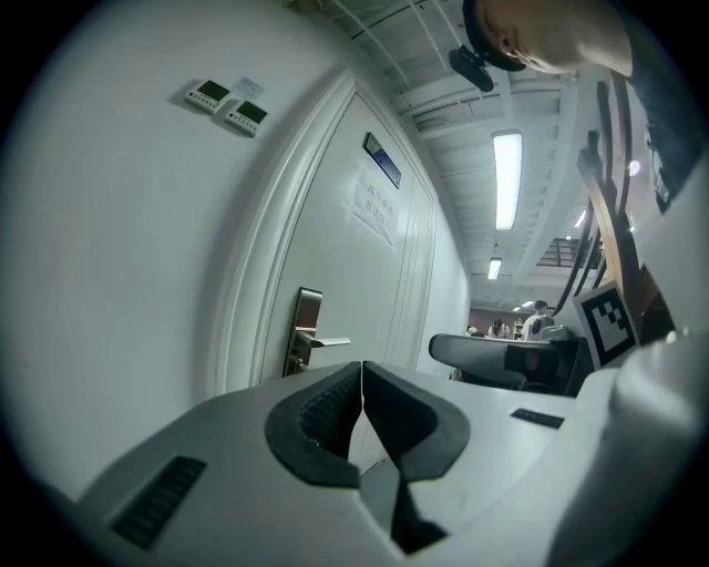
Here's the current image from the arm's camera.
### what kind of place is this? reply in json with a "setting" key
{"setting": "indoor office-like space with white walls and ceiling lights"}

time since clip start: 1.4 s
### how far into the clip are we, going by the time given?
1.4 s

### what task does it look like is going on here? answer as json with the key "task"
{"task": "probably reaching for the door handle to open the door"}

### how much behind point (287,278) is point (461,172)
91.2 cm

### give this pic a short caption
gripper facing a closed white door

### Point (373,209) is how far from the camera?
61.9 cm

